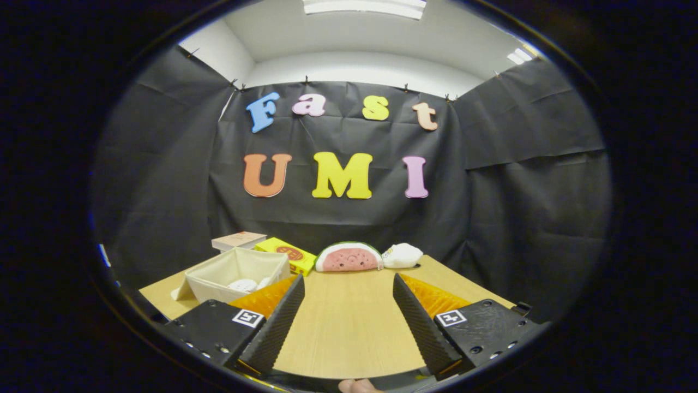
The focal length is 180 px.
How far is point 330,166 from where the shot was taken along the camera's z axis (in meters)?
1.056

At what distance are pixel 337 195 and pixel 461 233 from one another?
930 millimetres

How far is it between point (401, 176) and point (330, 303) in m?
0.919

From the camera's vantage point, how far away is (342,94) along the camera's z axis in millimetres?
1100

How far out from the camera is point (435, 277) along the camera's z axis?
58.7cm

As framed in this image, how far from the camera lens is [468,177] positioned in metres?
1.104

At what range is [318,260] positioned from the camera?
0.688m

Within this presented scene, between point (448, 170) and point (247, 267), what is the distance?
129.9cm

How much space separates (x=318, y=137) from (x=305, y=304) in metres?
1.051

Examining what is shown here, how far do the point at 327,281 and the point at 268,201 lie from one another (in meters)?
0.682

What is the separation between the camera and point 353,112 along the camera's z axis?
110.1cm

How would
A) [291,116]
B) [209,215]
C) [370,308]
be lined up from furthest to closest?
[291,116] > [209,215] > [370,308]

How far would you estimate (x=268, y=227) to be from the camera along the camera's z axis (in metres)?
0.972

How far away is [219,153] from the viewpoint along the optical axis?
0.926 m

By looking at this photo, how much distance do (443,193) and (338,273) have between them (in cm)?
89.3

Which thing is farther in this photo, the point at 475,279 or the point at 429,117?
the point at 429,117

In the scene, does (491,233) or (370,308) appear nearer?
(370,308)

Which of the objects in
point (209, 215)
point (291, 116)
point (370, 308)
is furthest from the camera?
point (291, 116)

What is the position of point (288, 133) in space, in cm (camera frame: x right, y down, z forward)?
(-44.3, -51.6, 104.0)

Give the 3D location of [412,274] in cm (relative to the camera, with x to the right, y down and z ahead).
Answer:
(24.3, 35.2, 64.4)

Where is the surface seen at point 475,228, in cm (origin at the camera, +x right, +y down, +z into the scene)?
(86.5, 22.8, 102.2)

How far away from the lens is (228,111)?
974mm

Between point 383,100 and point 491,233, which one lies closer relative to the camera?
point 491,233
